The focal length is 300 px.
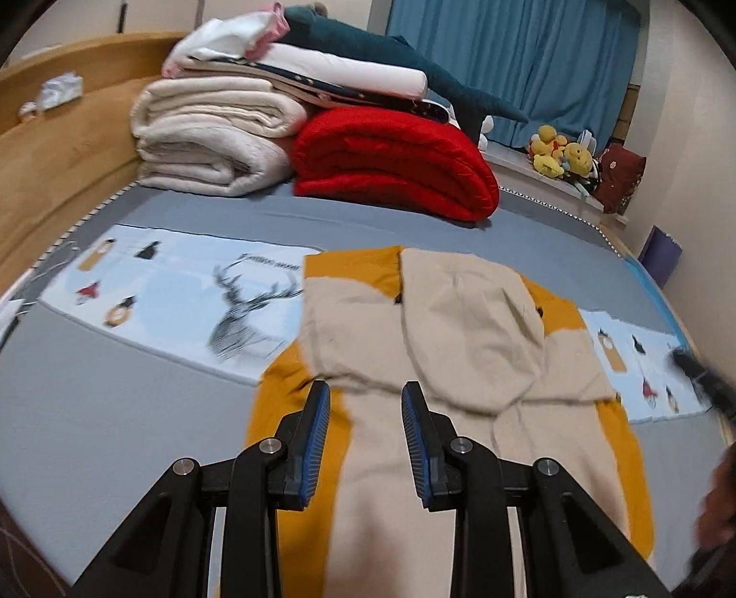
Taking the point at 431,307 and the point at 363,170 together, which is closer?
the point at 431,307

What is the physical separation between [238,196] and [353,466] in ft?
2.385

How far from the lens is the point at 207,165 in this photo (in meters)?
0.684

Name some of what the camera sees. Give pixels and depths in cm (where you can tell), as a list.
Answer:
- red blanket (392, 161): 67.8 cm
- white blanket (210, 142): 61.7 cm
- grey bed (119, 410)
- picture sheet (186, 295): 43.5 cm
- jacket (463, 352): 40.9 cm

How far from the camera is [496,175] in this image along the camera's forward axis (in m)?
1.122

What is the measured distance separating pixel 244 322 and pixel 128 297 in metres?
0.251

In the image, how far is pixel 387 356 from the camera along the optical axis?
0.383 m

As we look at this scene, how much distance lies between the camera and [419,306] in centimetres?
45.6

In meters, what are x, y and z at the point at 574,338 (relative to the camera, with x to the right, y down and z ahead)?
(0.400, 0.072, 0.462)

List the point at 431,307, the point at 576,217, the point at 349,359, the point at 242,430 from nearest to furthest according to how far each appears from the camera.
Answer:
the point at 242,430
the point at 349,359
the point at 431,307
the point at 576,217

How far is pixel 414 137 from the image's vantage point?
2.011 ft

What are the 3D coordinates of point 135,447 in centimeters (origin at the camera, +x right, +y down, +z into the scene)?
(-28.0, 17.4, 23.5)

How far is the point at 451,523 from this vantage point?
9.02 inches

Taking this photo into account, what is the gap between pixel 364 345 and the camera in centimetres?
38.4

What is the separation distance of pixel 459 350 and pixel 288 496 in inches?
15.14

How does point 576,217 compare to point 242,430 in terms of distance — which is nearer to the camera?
point 242,430

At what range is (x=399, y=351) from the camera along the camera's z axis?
1.298 feet

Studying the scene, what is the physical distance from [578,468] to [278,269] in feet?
1.926
